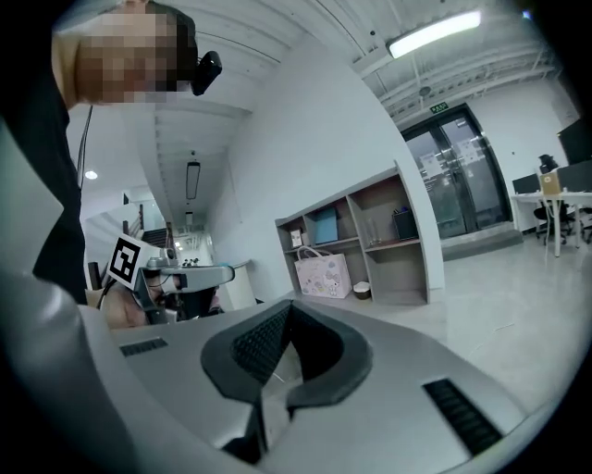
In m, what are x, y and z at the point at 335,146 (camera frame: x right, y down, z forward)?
(0.257, -0.509, 0.749)

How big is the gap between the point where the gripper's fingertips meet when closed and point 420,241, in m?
0.609

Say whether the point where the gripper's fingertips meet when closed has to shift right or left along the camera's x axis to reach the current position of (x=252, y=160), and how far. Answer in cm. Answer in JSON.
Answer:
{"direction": "left", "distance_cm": 44.0}

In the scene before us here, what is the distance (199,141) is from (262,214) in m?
1.565

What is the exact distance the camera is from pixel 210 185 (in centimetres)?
285.2

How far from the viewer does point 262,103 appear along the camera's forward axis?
118.3cm

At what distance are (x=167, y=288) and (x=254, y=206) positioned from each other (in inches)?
57.98

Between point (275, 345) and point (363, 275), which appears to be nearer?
point (275, 345)

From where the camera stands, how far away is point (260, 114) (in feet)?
4.046

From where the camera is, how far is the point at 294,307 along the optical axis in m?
0.098

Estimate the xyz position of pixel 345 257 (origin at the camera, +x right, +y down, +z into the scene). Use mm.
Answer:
(328, 164, 828)

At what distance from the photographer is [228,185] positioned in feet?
6.897

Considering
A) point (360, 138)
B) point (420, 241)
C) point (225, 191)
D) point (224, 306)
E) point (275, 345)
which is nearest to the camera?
point (275, 345)

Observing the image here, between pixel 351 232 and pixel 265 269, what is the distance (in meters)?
1.147

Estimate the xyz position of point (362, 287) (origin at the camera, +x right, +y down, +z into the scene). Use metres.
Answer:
(0.376, 0.303, 0.681)

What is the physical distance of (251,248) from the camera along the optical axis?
1.773m

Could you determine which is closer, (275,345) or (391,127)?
(275,345)

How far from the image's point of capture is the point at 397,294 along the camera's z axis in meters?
0.581

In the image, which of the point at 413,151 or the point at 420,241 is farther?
the point at 413,151

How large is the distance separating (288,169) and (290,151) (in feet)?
0.488

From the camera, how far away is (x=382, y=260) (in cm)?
65.7

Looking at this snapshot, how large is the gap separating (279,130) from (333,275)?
122.4 cm

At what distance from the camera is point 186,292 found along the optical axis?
161 mm

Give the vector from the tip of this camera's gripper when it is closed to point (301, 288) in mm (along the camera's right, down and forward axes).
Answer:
(74, 400, 956)

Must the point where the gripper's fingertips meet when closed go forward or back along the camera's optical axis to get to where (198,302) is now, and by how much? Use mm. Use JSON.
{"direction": "forward", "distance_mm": 87}

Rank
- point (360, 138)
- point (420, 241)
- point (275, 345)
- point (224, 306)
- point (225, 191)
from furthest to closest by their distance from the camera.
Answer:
point (225, 191)
point (224, 306)
point (360, 138)
point (420, 241)
point (275, 345)

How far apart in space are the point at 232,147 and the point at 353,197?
2013 mm
